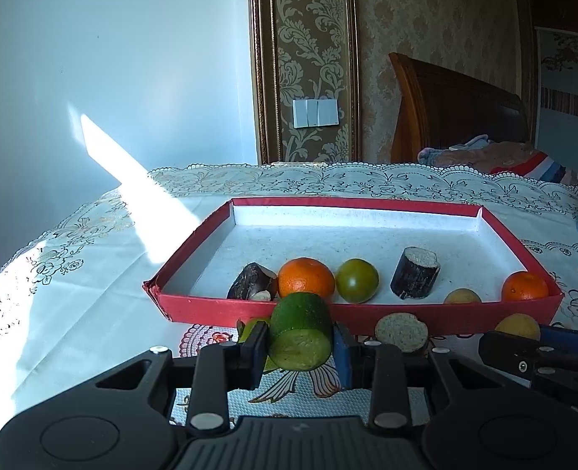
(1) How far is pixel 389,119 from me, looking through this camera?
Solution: Roughly 120.2 centimeters from the viewpoint.
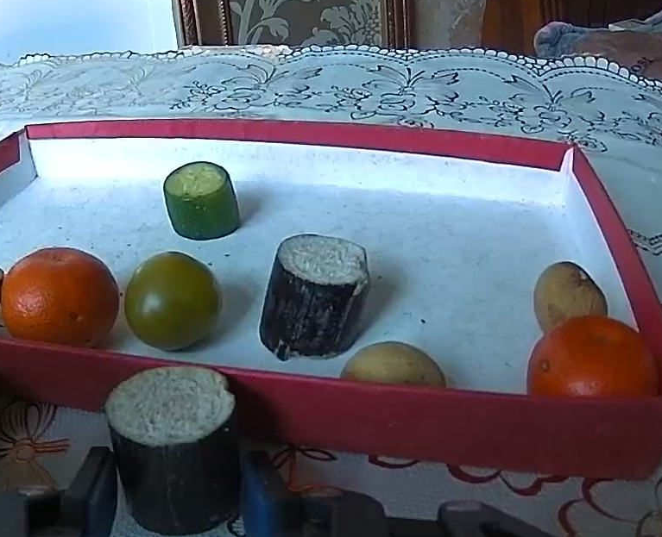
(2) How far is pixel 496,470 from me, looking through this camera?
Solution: Roughly 18.2 centimeters from the viewpoint.
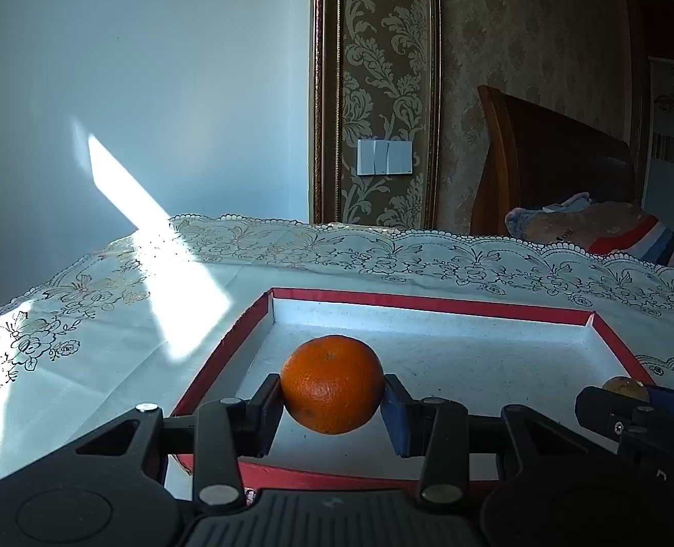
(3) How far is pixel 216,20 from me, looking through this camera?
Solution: Roughly 67.2 centimeters from the viewpoint.
